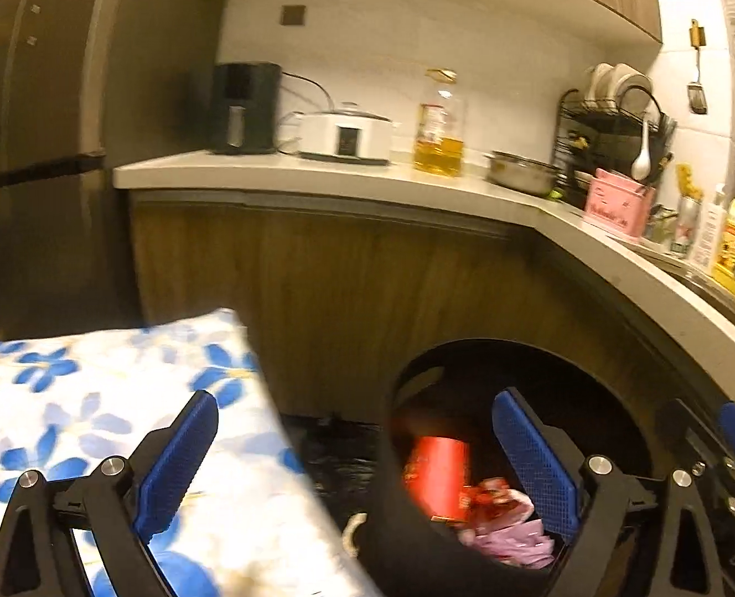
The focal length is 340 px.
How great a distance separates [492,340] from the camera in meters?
0.30

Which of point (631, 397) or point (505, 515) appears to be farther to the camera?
point (631, 397)

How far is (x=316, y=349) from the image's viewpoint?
33.55 inches

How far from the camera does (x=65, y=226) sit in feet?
1.80

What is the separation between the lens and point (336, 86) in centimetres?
103.3

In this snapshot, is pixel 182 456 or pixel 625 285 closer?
pixel 182 456

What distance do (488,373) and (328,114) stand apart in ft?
2.62

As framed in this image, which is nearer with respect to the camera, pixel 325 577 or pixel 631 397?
pixel 325 577

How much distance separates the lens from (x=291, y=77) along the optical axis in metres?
1.01

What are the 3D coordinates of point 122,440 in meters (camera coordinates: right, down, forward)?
(-0.211, 0.123, 0.221)

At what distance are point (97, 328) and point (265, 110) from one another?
30.98 inches

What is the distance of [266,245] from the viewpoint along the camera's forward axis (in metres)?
0.73

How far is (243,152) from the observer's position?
892mm

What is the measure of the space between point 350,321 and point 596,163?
981mm

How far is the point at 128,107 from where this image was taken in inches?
23.23

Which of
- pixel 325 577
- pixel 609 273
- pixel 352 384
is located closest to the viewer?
pixel 325 577

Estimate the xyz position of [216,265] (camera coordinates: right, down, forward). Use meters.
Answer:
(-0.355, -0.079, 0.748)

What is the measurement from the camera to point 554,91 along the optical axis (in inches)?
39.86

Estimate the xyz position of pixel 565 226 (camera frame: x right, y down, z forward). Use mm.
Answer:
(365, -132, 544)

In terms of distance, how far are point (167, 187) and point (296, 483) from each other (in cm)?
69.4

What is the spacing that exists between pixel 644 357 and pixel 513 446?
0.42m

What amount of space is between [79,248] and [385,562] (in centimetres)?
84.2

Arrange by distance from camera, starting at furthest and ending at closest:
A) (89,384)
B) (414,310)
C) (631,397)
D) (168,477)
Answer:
(414,310), (631,397), (89,384), (168,477)
